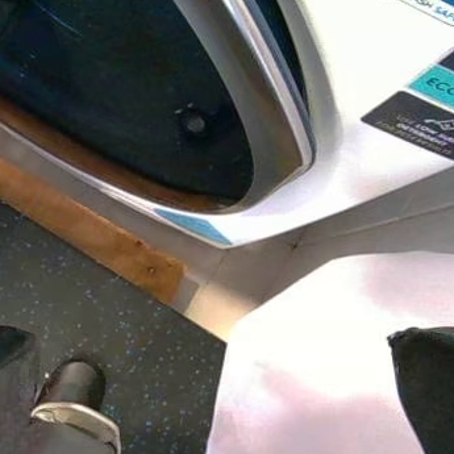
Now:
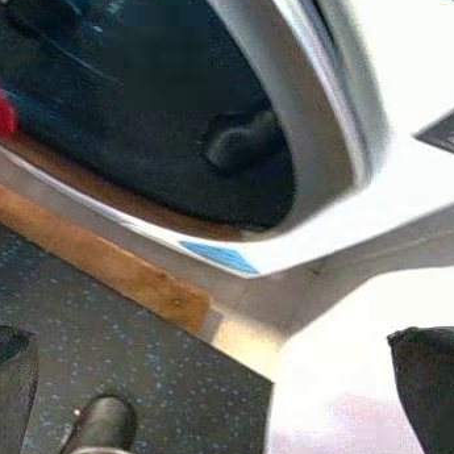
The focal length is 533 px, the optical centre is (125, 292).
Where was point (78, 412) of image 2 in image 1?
[47, 375]
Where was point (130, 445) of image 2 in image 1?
[99, 408]
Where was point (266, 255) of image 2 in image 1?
[236, 228]
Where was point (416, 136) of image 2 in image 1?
[365, 119]
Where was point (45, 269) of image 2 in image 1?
[19, 232]
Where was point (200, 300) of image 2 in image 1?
[175, 269]
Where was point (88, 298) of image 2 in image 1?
[62, 263]
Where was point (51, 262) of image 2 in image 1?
[26, 226]
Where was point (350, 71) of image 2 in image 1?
[298, 52]
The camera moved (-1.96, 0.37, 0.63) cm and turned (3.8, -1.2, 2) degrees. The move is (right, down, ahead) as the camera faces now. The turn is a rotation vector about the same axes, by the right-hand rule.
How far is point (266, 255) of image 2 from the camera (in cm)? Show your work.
Same point in image 1: (236, 228)
Lens distortion: small
Without the rotation = (236, 228) rotated by (-3.8, 1.2, -2) degrees = (245, 259)
Parallax in x = 245 - 266 = -21 px
Pixels from centre = 245 - 125 = 120 px
Depth = (focal length · move right - pixels from centre · move ahead) / parallax = (533 · (-1.96) - 120 · 0.63) / (-21) = (-1044.68 - 75.6) / (-21) = -1120.28 / (-21) = 53.3 cm
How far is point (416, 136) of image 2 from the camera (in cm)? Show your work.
Same point in image 1: (365, 119)
Lens distortion: small
Without the rotation = (365, 119) rotated by (-3.8, 1.2, -2) degrees = (368, 148)
Parallax in x = 368 - 416 = -48 px
Pixels from centre = 368 - 125 = 243 px
Depth = (focal length · move right - pixels from centre · move ahead) / parallax = (533 · (-1.96) - 243 · 0.63) / (-48) = (-1044.68 - 153.09) / (-48) = -1197.77 / (-48) = 25.0 cm
